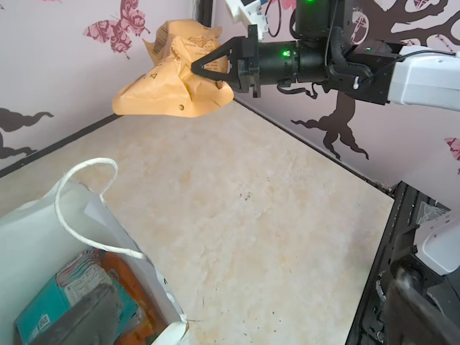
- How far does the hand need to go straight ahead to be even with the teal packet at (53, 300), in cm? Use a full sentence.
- The remaining forward travel before the fingers are even with the teal packet at (53, 300) is 16.3 cm.
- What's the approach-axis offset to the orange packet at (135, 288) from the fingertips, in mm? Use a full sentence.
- For the fingertips to be even with the orange packet at (135, 288), the arm must advance 184 mm.
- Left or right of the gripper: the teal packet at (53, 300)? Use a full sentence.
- Aligning the TCP with the teal packet at (53, 300) requires a shift to the left.
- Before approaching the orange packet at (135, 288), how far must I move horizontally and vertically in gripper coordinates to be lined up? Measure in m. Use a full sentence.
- To center the orange packet at (135, 288) on the tool axis, the gripper moves 0.146 m left and 0.235 m down.
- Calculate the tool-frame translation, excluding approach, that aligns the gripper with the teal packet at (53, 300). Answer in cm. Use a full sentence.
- Aligning the claw with the teal packet at (53, 300) in the tool frame takes 23.6 cm left and 22.7 cm down.
